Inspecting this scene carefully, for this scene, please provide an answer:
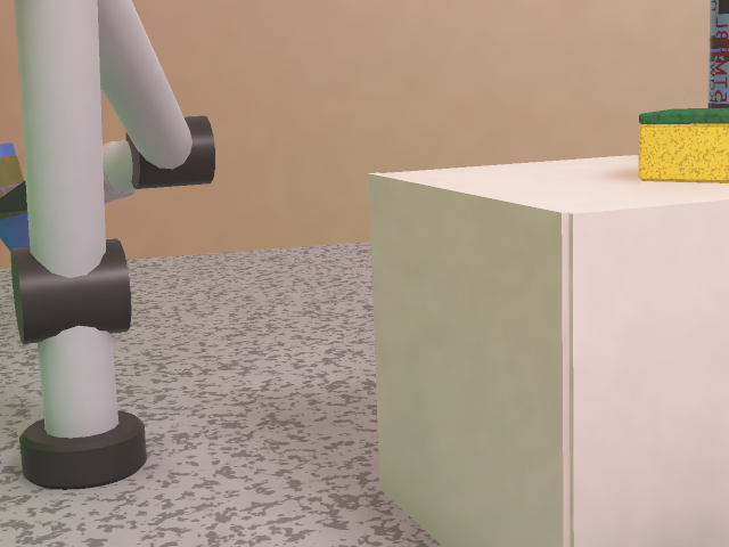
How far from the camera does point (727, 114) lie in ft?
2.042

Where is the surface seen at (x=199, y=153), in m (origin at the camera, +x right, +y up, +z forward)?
(-0.168, 0.123, 1.139)

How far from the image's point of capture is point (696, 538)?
0.586 metres

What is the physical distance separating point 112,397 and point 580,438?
0.428m

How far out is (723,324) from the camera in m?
0.571

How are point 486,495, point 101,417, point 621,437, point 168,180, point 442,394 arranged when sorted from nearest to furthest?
1. point 621,437
2. point 486,495
3. point 442,394
4. point 101,417
5. point 168,180

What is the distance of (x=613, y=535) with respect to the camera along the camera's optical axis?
0.567m

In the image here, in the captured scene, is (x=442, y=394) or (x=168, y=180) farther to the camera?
(x=168, y=180)

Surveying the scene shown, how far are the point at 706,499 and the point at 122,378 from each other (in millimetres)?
693

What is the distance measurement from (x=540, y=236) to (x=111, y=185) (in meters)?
0.727

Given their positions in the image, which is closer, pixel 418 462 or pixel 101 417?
pixel 418 462

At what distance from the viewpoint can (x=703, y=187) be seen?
61.6cm

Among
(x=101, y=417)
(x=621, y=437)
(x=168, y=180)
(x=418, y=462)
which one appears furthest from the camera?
(x=168, y=180)

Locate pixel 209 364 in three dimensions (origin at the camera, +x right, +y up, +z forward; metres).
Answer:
(-0.164, -0.096, 1.177)

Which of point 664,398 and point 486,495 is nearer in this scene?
point 664,398

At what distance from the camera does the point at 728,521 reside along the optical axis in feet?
1.942

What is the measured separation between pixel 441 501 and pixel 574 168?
0.241 m

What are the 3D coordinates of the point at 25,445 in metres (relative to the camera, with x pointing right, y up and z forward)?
(-0.255, -0.129, 0.838)

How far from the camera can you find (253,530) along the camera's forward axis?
744 mm

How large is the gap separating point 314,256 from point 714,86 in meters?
1.137

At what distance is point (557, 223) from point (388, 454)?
300mm

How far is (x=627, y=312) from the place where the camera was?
1.799 ft

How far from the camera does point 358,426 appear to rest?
0.952 meters
